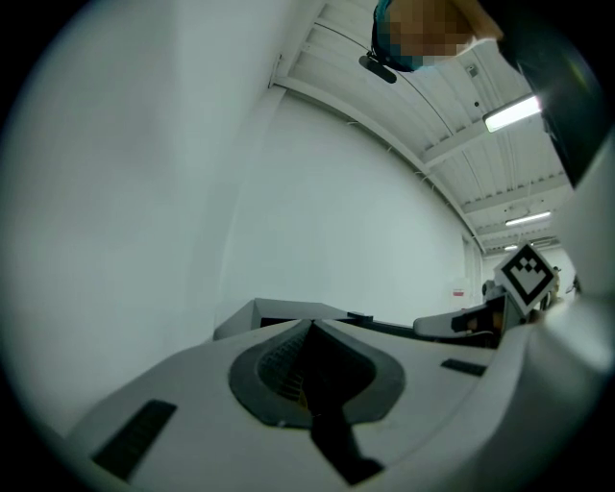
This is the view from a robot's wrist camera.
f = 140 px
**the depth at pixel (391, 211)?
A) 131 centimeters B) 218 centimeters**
A)

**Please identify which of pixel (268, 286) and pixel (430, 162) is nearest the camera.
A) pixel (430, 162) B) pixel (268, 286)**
B)

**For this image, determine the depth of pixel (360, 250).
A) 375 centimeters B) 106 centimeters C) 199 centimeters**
B)

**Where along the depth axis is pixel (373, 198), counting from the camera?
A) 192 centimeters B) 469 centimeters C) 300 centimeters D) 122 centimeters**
D)

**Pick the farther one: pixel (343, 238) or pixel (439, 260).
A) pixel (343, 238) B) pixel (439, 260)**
B)

